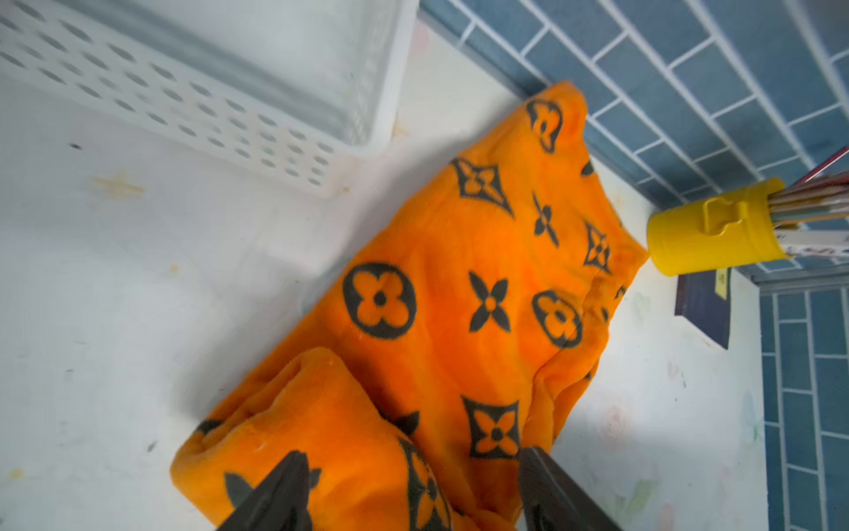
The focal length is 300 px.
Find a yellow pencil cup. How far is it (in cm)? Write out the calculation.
Position in the image: (714, 233)
Endpoints: (713, 197), (724, 267)
Span in pixels = √((724 - 713)² + (267 - 197)²) = 71 px
Real span ≈ 8.5 cm
Depth = focal length × real span / span in pixels = 300 × 8.5 / 71 = 35.9 cm
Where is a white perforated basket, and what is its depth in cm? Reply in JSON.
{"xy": [122, 61], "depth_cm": 13.0}
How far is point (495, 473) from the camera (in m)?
0.220
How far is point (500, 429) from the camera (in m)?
0.224
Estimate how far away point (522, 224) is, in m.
0.269
